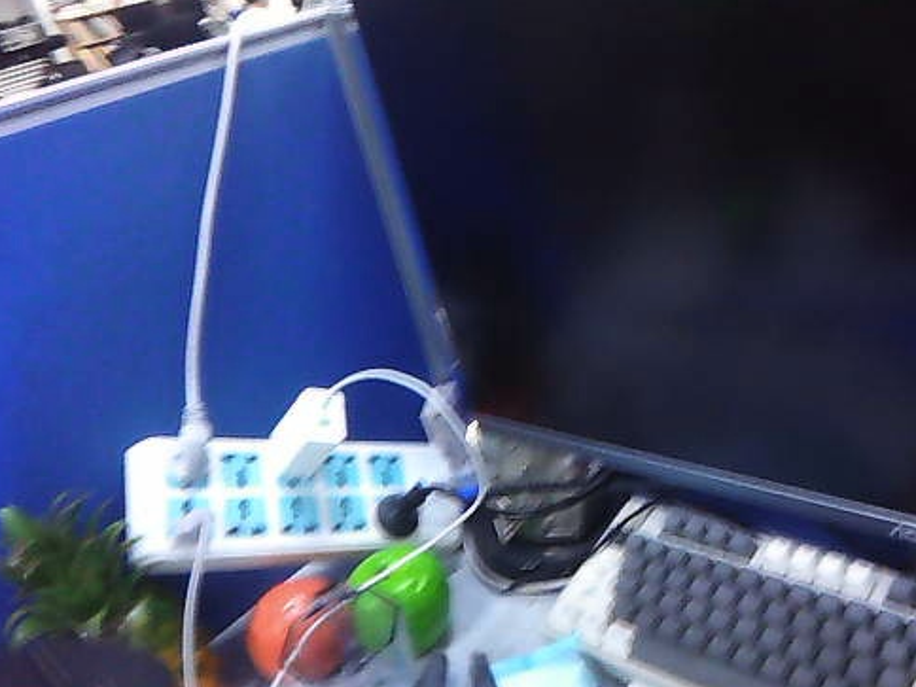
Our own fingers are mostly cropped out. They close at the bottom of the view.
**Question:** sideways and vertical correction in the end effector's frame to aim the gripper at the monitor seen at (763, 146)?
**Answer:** It's 102 mm to the right and 50 mm down in the gripper's frame.

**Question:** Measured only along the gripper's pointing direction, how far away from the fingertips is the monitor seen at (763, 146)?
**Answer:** About 303 mm along the axis.

